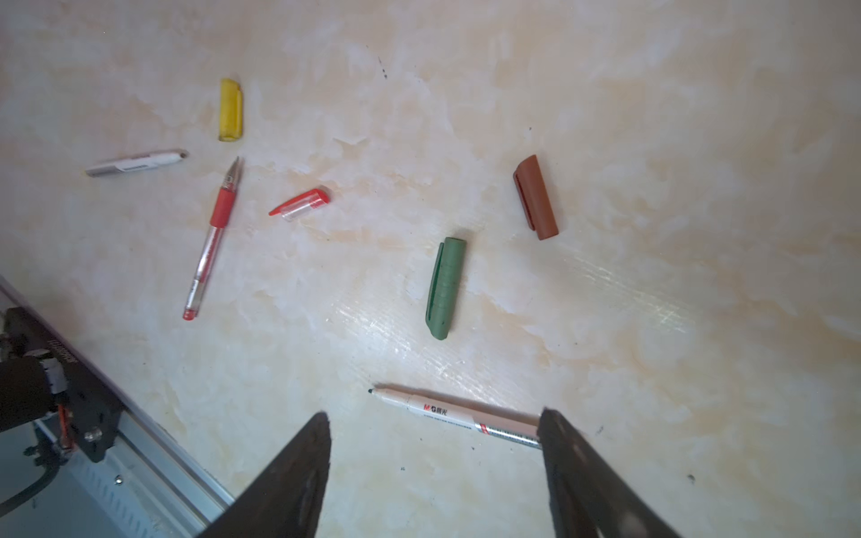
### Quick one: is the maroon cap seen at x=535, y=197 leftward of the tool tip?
no

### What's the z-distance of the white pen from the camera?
18.7 cm

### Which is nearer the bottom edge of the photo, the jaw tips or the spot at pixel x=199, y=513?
the spot at pixel x=199, y=513

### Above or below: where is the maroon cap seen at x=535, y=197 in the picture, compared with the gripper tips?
above

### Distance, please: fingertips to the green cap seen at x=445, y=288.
9.2 cm

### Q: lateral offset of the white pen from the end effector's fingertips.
1.4 cm to the right

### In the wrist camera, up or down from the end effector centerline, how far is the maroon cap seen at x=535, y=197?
4.3 cm up

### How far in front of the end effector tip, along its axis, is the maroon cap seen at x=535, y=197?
10.0 cm

